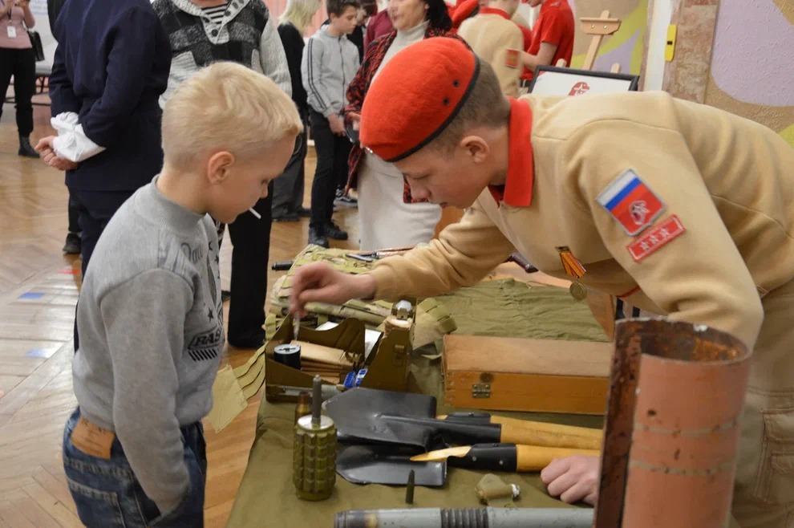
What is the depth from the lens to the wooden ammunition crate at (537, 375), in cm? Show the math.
Edge pixels: (442, 371), (608, 379)
True span across the line of sight ≈ 32.7 cm
Apparent span = √((608 − 442)² + (379 − 371)²) = 166 px
Focal length ≈ 730 px
Distance = focal length × true span ÷ apparent span = 730 × 32.7 ÷ 166 = 143.8 cm
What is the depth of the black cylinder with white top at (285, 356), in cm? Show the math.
Edge pixels: (273, 356), (300, 356)
True span across the line of sight ≈ 5.4 cm
Apparent span = 300 − 273 = 27 px
Distance = focal length × true span ÷ apparent span = 730 × 5.4 ÷ 27 = 146.0 cm
